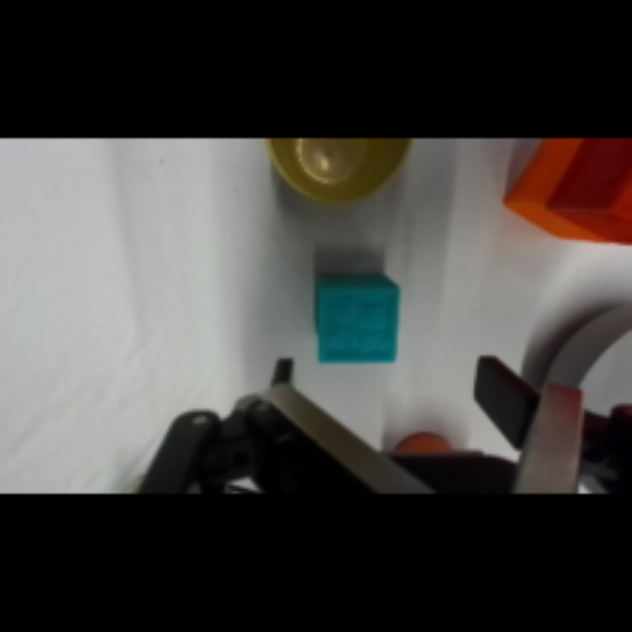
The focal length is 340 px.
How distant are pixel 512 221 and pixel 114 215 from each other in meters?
0.309

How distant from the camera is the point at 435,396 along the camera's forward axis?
12.08 inches

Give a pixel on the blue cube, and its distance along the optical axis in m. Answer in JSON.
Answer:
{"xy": [356, 317], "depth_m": 0.234}

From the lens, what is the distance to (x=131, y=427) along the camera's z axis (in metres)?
0.310

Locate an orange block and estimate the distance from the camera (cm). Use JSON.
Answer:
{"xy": [579, 184], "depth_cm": 19.3}

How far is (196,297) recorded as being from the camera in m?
0.279

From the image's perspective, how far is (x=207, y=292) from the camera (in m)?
0.278

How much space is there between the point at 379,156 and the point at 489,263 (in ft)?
0.411

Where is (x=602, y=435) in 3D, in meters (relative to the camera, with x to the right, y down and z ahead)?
(0.083, 0.034, 0.099)

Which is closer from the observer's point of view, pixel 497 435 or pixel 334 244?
pixel 334 244

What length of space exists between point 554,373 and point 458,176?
6.81 inches

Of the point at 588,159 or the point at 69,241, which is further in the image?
the point at 69,241

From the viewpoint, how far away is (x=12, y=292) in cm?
27.5

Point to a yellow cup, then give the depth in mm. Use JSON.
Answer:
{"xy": [339, 162], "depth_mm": 251}

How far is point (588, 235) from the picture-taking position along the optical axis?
22.7cm

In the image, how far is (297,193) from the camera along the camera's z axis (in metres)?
0.260

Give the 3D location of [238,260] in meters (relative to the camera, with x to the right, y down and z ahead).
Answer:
(-0.063, -0.047, 0.272)

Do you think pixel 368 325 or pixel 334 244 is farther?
pixel 334 244

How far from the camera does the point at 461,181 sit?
0.853 ft

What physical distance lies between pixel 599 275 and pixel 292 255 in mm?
253
